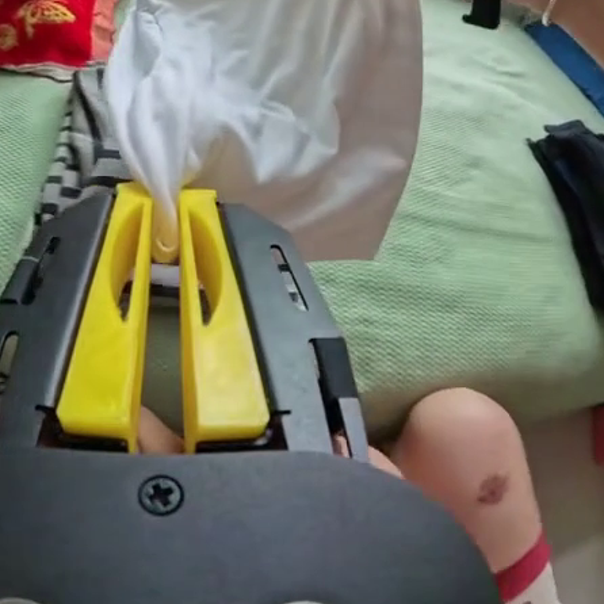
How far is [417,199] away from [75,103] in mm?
599

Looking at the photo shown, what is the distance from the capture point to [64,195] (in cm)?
35.4

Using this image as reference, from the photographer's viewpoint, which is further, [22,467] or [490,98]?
[490,98]

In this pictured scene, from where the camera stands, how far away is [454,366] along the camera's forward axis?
562 mm

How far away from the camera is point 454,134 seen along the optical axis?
2.663 feet

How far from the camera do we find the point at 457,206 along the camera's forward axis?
2.308ft

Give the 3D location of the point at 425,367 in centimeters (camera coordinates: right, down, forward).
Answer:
(17.7, 9.5, 54.6)

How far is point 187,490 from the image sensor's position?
0.056 metres

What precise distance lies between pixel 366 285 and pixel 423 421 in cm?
20.4

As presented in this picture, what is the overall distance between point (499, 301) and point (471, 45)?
1.193m

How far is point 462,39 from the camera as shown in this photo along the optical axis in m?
1.253

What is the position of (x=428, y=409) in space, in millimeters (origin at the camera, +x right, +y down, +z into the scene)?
(178, 149, 528)

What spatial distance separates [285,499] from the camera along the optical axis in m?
0.060

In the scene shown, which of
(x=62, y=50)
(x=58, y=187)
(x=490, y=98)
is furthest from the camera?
(x=490, y=98)

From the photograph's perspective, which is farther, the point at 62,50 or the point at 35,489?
the point at 62,50

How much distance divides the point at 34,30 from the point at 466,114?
1.026 m

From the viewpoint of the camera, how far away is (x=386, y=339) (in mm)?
538

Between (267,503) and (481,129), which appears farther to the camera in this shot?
(481,129)

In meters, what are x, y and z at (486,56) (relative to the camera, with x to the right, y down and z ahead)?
(0.790, -0.852, 1.234)

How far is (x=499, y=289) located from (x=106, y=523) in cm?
70.1

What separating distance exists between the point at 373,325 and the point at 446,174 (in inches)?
15.28

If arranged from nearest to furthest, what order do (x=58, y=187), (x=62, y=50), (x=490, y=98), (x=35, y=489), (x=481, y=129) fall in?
(x=35, y=489) < (x=58, y=187) < (x=62, y=50) < (x=481, y=129) < (x=490, y=98)

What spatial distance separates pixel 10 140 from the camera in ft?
1.391
